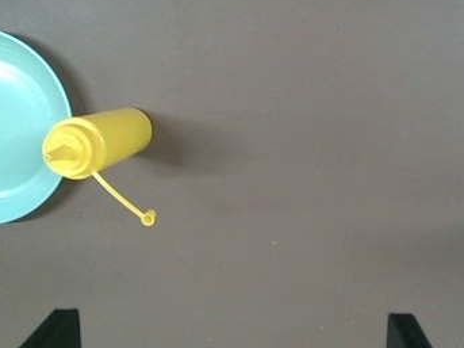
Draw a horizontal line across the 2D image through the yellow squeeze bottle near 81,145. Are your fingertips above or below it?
The fingertips appear below the yellow squeeze bottle near 81,145 in the 2D image.
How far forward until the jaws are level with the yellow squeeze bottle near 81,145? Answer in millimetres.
About 227 millimetres.
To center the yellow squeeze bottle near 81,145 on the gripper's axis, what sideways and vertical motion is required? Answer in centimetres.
Go 12.8 centimetres left and 2.5 centimetres up.
